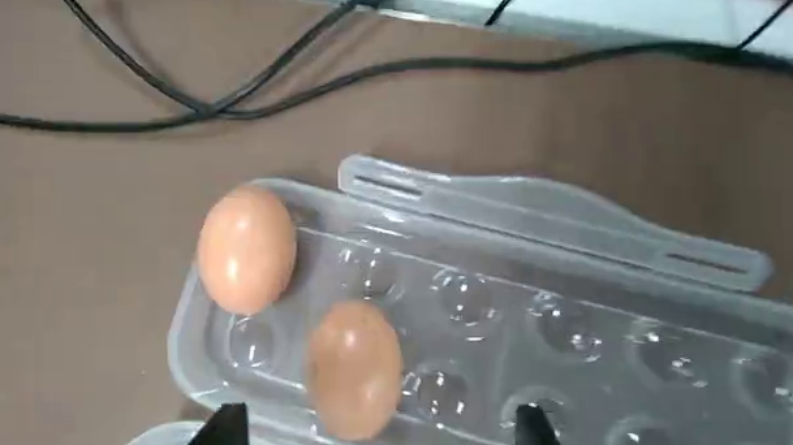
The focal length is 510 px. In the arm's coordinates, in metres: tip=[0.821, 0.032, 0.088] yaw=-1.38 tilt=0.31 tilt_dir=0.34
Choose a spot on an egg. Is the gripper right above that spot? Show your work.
Egg: at (248, 233)
Where the gripper would land: (400, 396)
Gap right in the image ~ -0.065 m
Gap up in the image ~ 0.069 m
Image right, in the arm's axes = (cos(yaw), sin(yaw)) = (cos(-1.38), sin(-1.38)) = (0.190, -0.982)
Image up, in the arm's axes = (-sin(yaw), cos(yaw)) = (0.982, 0.190)
Move = gap right * image right + gap up * image up = -0.065 * (0.190, -0.982) + 0.069 * (0.982, 0.190) = (0.055, 0.077) m
Target = tip + move = (0.821, 0.032) + (0.055, 0.077) = (0.876, 0.109) m
Distance to move = sqrt(0.055**2 + 0.077**2) = 0.095 m
Lined up (within 0.02 m)? 0.095 >= 0.02, so no
